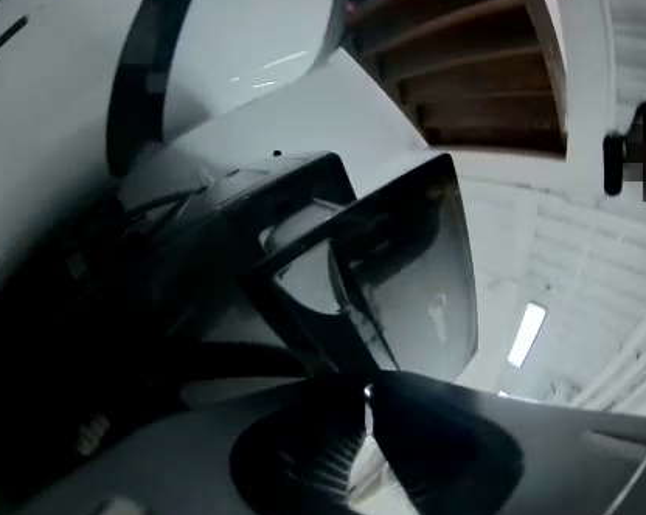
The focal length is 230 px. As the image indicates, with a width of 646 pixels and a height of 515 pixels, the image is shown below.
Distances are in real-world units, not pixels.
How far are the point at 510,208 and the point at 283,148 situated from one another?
205.1 cm

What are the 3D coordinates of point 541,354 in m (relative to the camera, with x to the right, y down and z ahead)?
(2.968, 1.393, 2.238)

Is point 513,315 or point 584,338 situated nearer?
point 584,338

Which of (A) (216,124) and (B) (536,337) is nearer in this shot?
(A) (216,124)

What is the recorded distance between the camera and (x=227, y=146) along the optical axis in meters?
1.45

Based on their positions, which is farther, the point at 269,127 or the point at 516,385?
the point at 516,385

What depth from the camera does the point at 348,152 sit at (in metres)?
1.83

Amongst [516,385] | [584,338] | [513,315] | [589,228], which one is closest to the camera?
[589,228]

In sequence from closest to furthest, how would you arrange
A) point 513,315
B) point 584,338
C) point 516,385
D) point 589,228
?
point 589,228 → point 584,338 → point 513,315 → point 516,385

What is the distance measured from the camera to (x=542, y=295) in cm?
178.9

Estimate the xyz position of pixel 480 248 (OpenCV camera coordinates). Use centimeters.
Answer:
(187.3, -11.0, 239.7)

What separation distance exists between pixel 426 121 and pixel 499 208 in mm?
1113

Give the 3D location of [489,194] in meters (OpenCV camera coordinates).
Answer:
(1.609, -0.639, 1.884)

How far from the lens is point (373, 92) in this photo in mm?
1631

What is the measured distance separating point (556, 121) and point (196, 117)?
5.739ft

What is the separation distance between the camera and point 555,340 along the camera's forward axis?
1.87m

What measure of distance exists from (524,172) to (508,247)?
41.46 inches

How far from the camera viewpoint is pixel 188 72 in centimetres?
26.3

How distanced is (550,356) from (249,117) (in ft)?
13.88

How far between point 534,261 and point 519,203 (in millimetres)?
700

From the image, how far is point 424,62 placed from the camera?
46.00 inches

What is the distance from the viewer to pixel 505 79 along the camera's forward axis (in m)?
0.90

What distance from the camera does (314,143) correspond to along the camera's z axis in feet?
5.51
